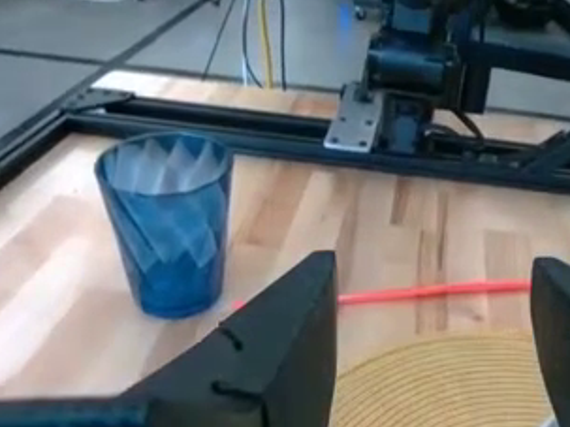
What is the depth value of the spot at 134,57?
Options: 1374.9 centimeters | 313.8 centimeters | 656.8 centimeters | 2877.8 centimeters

313.8 centimeters

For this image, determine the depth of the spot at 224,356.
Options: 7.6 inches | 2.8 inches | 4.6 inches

2.8 inches

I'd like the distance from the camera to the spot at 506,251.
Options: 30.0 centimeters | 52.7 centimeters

52.7 centimeters

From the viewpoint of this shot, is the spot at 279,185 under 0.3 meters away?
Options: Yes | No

No

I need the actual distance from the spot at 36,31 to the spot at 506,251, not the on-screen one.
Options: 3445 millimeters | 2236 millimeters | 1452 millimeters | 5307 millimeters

3445 millimeters

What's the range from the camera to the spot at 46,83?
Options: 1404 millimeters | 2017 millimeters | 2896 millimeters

2896 millimeters

